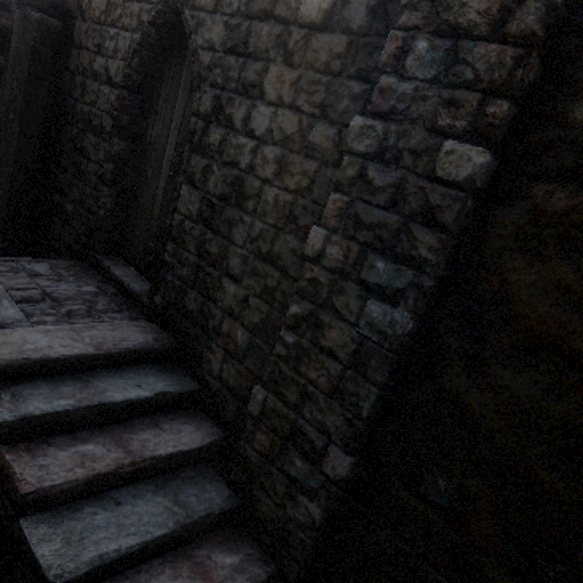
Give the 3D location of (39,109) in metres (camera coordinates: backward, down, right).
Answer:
(-9.13, -3.18, -4.40)

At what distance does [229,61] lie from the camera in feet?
20.5

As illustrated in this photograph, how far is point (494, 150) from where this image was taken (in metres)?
3.88

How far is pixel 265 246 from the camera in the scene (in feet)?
19.2

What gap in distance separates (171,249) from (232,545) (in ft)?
12.6

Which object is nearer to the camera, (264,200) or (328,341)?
(328,341)

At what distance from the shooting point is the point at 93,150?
28.3ft

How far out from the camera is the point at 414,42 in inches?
167

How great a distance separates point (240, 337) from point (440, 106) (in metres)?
3.38

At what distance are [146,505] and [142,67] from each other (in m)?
6.08

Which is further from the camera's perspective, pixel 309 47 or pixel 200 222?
pixel 200 222

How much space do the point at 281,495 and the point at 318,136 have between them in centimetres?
372

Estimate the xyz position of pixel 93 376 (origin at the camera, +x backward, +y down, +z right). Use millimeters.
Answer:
(-6027, 991, -2309)

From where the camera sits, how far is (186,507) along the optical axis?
521 cm

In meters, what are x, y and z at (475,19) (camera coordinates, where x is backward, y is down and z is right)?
(-3.91, -2.08, 1.41)

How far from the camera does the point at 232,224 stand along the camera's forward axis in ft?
20.5

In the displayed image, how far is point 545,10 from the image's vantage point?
11.8 feet

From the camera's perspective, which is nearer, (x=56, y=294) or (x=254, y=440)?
(x=254, y=440)

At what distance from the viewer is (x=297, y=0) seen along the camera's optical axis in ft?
18.0

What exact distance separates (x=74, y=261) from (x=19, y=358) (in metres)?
3.66

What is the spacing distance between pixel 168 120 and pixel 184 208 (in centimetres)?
166

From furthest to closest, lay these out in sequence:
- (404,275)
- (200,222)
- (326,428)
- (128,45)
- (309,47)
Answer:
(128,45), (200,222), (309,47), (326,428), (404,275)

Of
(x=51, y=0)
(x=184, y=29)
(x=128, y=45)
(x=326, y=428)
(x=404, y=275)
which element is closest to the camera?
(x=404, y=275)
